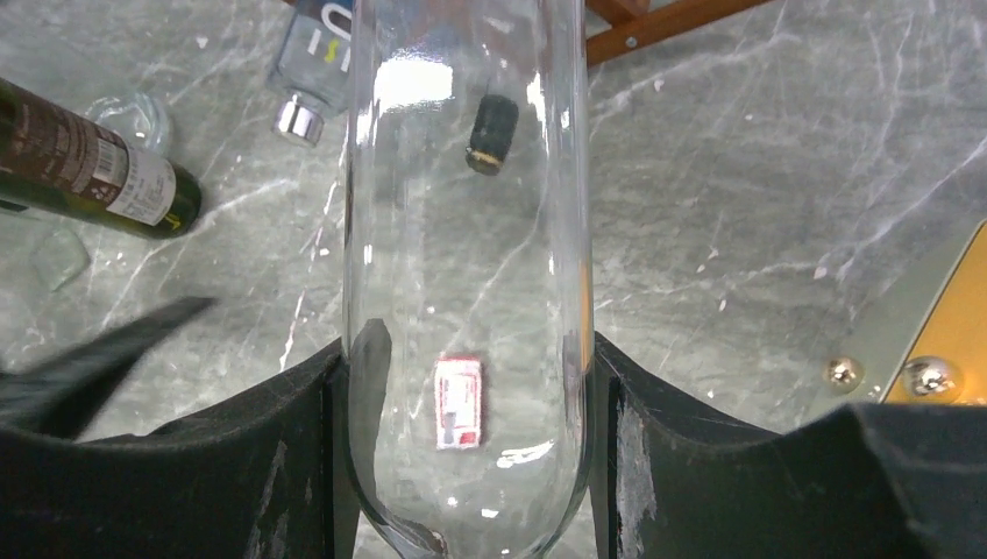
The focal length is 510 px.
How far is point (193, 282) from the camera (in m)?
0.452
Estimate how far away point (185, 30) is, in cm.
49.9
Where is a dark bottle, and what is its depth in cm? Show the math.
Pixel: (73, 171)
Endpoints: (65, 215), (107, 131)
Size in pixels = √((107 − 65)² + (215 − 131)²) = 94 px
Real size ≈ 6.8 cm
Depth = focal length × real size / size in pixels = 510 × 6.8 / 94 = 36.9 cm
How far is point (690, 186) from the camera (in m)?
0.400
